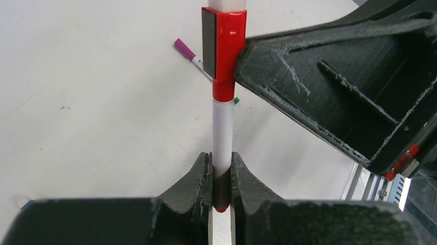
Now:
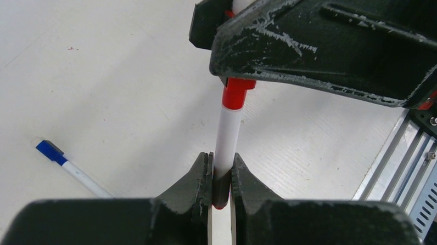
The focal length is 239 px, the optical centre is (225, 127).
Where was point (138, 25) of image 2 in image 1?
[128, 86]
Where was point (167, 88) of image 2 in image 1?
[155, 143]
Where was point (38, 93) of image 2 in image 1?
[26, 151]
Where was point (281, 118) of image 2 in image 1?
[259, 166]
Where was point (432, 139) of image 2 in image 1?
[382, 178]
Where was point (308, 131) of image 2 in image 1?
[282, 177]
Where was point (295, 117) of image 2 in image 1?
[270, 165]
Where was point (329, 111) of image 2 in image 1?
[299, 158]
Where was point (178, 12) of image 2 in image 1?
[165, 74]
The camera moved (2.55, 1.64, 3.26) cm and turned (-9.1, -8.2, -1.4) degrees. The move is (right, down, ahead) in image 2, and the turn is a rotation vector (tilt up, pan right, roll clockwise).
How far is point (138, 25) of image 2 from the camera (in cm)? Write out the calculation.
In image 1: (128, 86)
Lens distortion: small
Corrected for the turn = (128, 86) rotated by (9.1, 8.2, 1.4) degrees = (164, 46)
Disparity in x = 164 - 138 = 26 px
Pixels from centre = 164 - 225 = -61 px
Depth = (focal length * move right - pixels from centre * move ahead) / disparity = (239 * 2.55 - (-61) * 3.26) / 26 = (609.45 - (-198.86)) / 26 = 808.31 / 26 = 31.1 cm
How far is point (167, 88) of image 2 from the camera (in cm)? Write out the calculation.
In image 1: (155, 143)
Lens distortion: small
Corrected for the turn = (155, 143) rotated by (9.1, 8.2, 1.4) degrees = (191, 104)
Disparity in x = 191 - 167 = 24 px
Pixels from centre = 191 - 225 = -34 px
Depth = (focal length * move right - pixels from centre * move ahead) / disparity = (239 * 2.55 - (-34) * 3.26) / 24 = (609.45 - (-110.84)) / 24 = 720.29 / 24 = 30.0 cm
